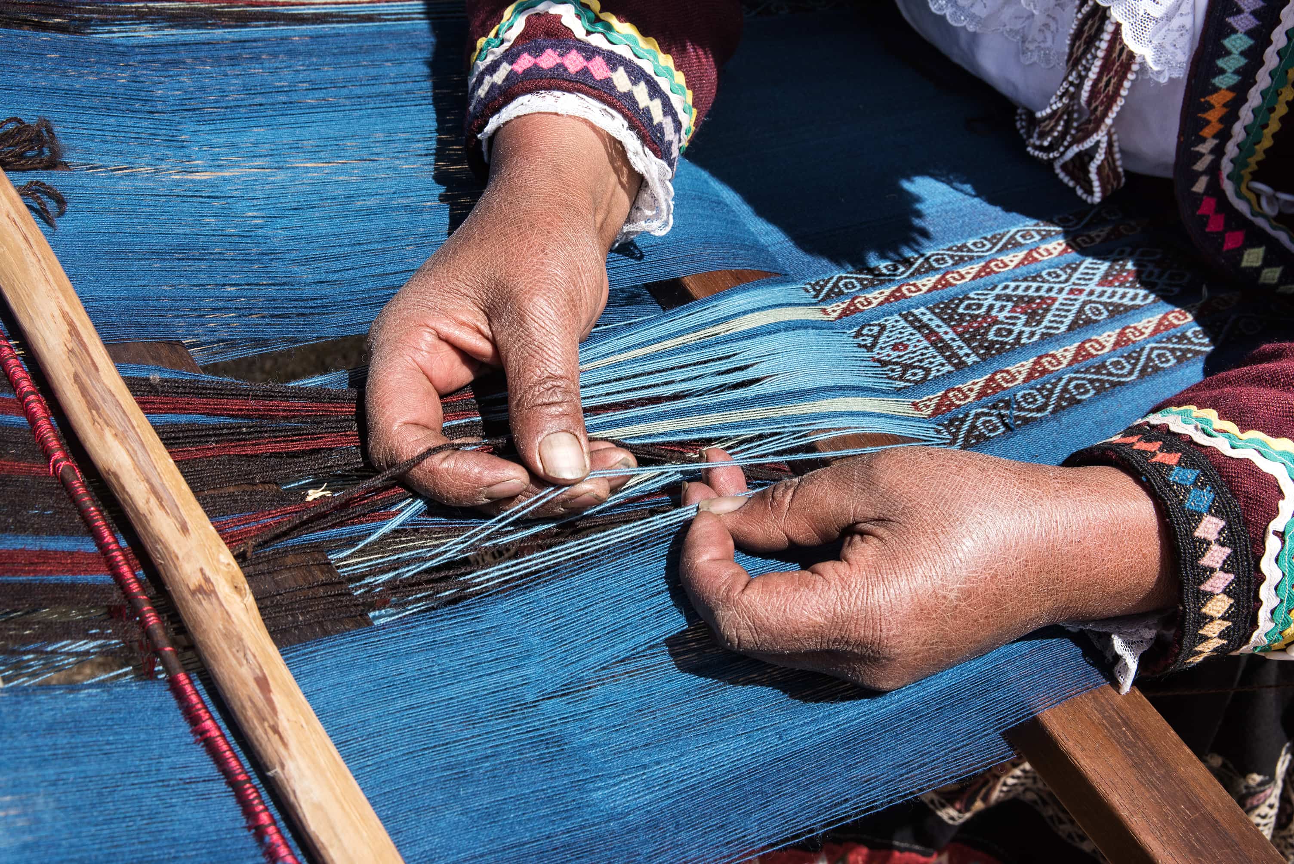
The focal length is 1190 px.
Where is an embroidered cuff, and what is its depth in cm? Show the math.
Location: (1192, 541)
Edge pixels: (1148, 427), (1231, 652)
Span in the image = sqrt((1231 - 1148)^2 + (652 - 427)^2) = 240 px
Actual span: about 6.8 cm
Depth = focal length * actual span / span in the image = 1190 * 6.8 / 240 = 33.7 cm
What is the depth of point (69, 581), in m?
0.313
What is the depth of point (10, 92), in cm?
46.3
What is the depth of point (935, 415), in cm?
44.2
